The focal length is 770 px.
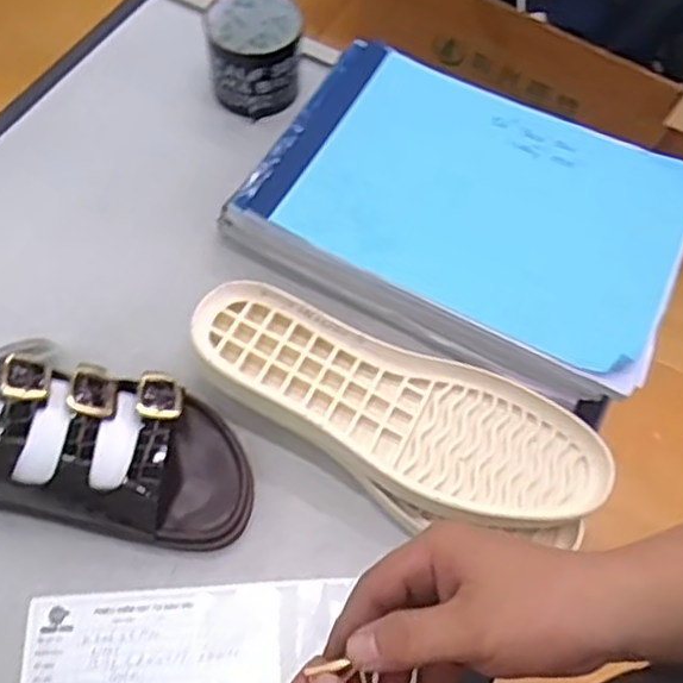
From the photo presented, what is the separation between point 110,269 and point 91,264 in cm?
1.7

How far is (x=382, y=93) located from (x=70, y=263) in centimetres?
28.6

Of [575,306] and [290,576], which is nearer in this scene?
[290,576]

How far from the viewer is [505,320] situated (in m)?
0.537

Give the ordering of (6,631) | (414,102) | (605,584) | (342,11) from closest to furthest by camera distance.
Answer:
1. (605,584)
2. (6,631)
3. (414,102)
4. (342,11)

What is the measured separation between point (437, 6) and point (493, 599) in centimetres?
112.3

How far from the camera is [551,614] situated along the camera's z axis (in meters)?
0.345

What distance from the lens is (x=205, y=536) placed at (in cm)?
48.5

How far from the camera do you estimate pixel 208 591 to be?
0.489 metres

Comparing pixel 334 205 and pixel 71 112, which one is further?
pixel 71 112

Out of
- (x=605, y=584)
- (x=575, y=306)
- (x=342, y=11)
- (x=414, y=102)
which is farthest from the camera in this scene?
(x=342, y=11)

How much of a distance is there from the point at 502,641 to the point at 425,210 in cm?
33.6

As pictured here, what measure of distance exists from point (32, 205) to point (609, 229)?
45.6 centimetres

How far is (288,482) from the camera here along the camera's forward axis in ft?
1.707

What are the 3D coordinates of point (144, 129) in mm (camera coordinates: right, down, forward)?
(-169, -183, 650)

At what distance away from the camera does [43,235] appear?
0.614 meters

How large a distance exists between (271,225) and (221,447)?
0.537ft

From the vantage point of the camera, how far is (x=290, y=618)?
48.2 centimetres

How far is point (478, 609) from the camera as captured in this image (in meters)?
0.348

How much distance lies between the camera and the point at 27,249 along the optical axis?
1.992 feet

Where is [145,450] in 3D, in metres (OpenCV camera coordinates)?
(-0.122, 0.068, 0.484)

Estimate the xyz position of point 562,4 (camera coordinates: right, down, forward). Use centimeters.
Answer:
(45.1, -69.0, 156.1)

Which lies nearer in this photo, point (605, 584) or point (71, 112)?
point (605, 584)
